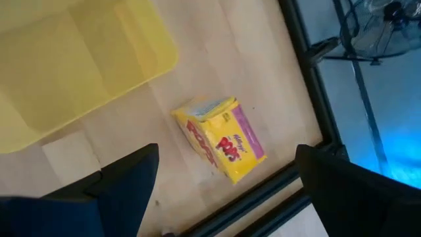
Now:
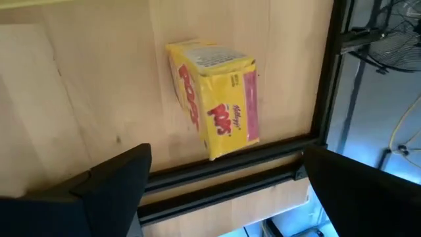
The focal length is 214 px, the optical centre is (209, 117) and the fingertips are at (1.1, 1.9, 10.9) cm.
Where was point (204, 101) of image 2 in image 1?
[211, 139]
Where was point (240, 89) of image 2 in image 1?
[233, 121]
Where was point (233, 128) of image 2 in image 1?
[241, 153]
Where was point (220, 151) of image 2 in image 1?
[238, 176]
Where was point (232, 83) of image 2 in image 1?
[225, 120]
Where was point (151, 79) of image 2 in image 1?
[168, 142]
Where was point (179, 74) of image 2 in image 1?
[188, 129]
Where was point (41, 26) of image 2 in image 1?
[82, 132]
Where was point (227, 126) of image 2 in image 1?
[235, 153]
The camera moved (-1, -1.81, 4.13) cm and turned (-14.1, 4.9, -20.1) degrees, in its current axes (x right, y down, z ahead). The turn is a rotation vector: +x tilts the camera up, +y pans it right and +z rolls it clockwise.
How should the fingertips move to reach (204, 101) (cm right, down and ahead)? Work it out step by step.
In image 1: (211, 139)
Lens distortion: small
Without the rotation = (211, 139) rotated by (14.1, -4.9, 20.1) degrees = (194, 83)
Parallax in y = 83 − 101 = -18 px
Pixels from centre = 83 − 117 = -34 px
Depth = (focal length × move down − pixels from centre × move ahead) ÷ parallax = (214 × (-1.81) − (-34) × 4.13) ÷ (-18) = (-387.34 − (-140.42)) ÷ (-18) = -246.92 ÷ (-18) = 13.7 cm
Right of the camera = (x − centre x) × depth ÷ focal length = (204 − 209) × 13.7 ÷ 214 = -0.3 cm
Down from the camera = (y − centre y) × depth ÷ focal length = (101 − 117) × 13.7 ÷ 214 = -1.0 cm
From the fingertips = (right, down, depth) − fingertips = (-0.3, -1.0, 13.7) − (1.1, 1.9, 10.9) = (-1.4, -2.9, 2.8) cm
If I closed now, would that point be between the fingertips? no
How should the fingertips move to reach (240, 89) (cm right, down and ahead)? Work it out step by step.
In image 1: (233, 121)
Lens distortion: small
Without the rotation = (233, 121) rotated by (14.1, -4.9, 20.1) degrees = (222, 74)
Parallax in x = 222 − 240 = -18 px
Pixels from centre = 222 − 209 = 13 px
Depth = (focal length × move right − pixels from centre × move ahead) ÷ parallax = (214 × (-1) − 13 × 4.13) ÷ (-18) = (-214 − 53.69) ÷ (-18) = -267.69 ÷ (-18) = 14.9 cm
Right of the camera = (x − centre x) × depth ÷ focal length = (240 − 209) × 14.9 ÷ 214 = 2.2 cm
Down from the camera = (y − centre y) × depth ÷ focal length = (89 − 117) × 14.9 ÷ 214 = -1.9 cm
From the fingertips = (right, down, depth) − fingertips = (2.2, -1.9, 14.9) − (1.1, 1.9, 10.9) = (1.1, -3.8, 4.0) cm
If I closed now, would that point be between the fingertips? no
